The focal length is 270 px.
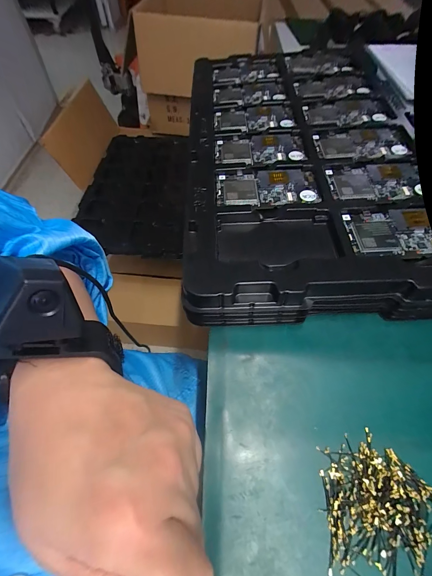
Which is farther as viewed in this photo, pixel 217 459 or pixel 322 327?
pixel 322 327

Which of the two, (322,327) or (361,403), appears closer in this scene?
(361,403)

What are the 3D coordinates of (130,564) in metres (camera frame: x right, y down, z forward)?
(-0.029, 0.092, 0.089)

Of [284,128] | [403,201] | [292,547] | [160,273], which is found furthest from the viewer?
[160,273]

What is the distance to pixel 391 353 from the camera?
0.264 m

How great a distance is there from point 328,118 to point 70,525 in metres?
0.535

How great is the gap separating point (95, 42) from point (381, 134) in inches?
75.56

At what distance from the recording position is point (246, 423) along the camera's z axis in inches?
9.45

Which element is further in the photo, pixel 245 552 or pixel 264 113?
pixel 264 113

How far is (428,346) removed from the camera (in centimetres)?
26.7

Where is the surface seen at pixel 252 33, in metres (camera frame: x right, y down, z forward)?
(0.109, -0.749, 0.813)

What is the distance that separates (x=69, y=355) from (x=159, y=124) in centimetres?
113.1

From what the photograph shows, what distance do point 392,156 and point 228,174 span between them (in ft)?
0.746

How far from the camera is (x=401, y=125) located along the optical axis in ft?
1.326

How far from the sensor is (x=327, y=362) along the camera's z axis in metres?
0.262

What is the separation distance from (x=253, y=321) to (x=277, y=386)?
68 mm

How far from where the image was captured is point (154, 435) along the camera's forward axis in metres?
0.116

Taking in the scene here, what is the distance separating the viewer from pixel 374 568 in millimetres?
184

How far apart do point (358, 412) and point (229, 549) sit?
0.148 meters

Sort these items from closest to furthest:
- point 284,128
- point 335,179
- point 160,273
point 335,179 → point 284,128 → point 160,273

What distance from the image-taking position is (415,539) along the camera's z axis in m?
0.192

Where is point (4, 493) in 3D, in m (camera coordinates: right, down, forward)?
(-0.101, 0.099, 0.130)

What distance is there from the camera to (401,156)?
14.49 inches
